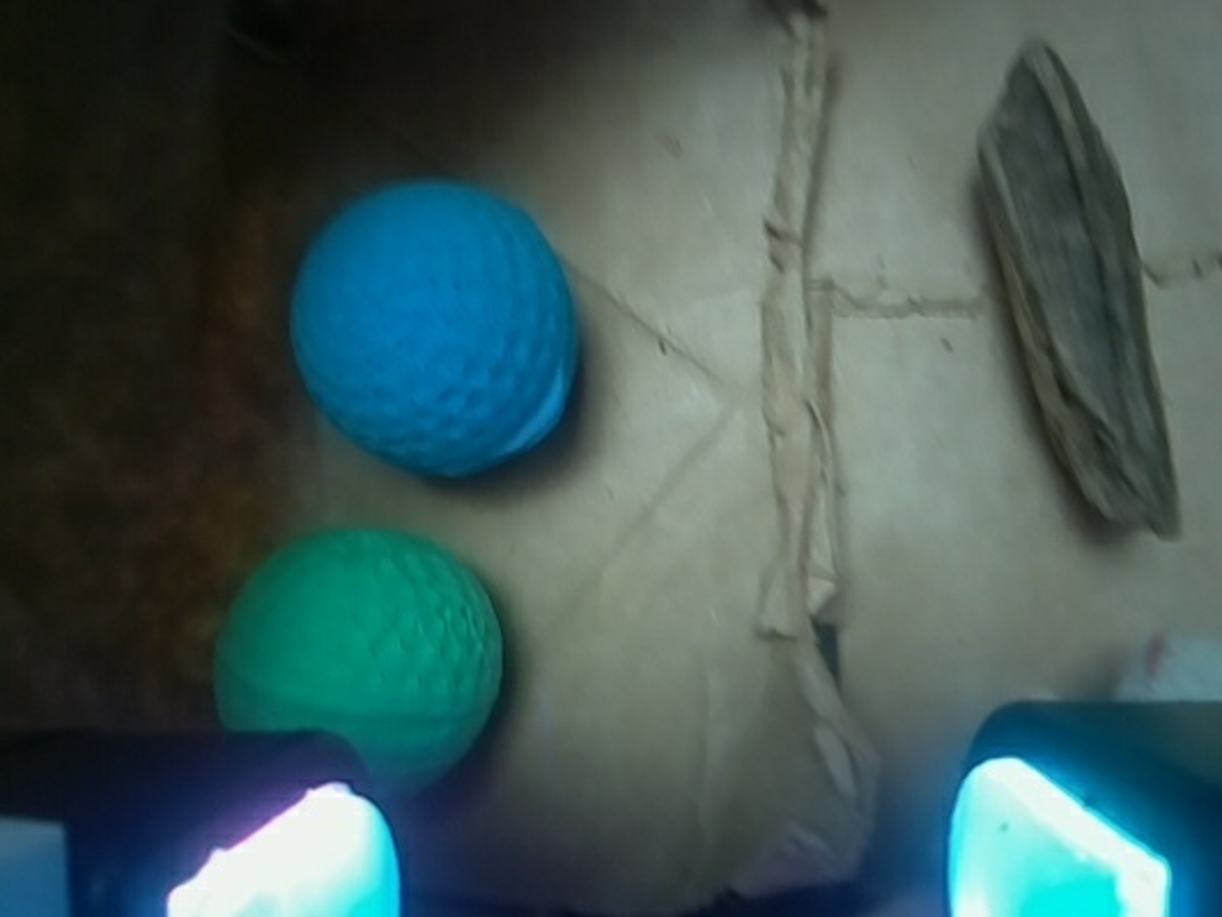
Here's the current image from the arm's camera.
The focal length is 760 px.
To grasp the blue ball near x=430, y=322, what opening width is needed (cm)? 3.9 cm wide.
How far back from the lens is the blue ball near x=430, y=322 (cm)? Its depth is about 9.6 cm.
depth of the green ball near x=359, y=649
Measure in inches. The green ball near x=359, y=649 sits about 3.9 in away.
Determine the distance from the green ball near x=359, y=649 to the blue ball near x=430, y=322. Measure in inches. Looks like 1.7 in.
